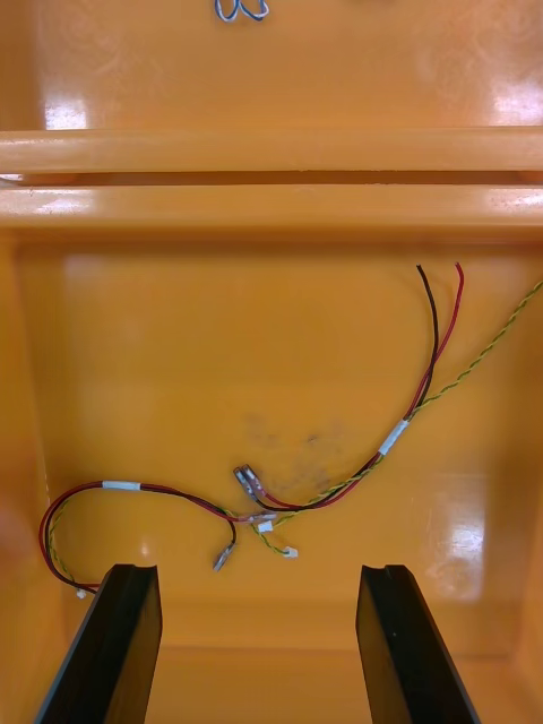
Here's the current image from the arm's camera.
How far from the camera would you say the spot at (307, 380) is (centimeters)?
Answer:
25.0 centimeters
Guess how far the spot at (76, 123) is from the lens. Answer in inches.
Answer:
8.7 inches
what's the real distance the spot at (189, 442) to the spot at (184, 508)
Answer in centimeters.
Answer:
4.3 centimeters
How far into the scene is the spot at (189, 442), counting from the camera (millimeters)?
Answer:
260 millimeters
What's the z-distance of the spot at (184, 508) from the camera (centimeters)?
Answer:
27.0 centimeters
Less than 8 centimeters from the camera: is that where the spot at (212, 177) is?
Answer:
no
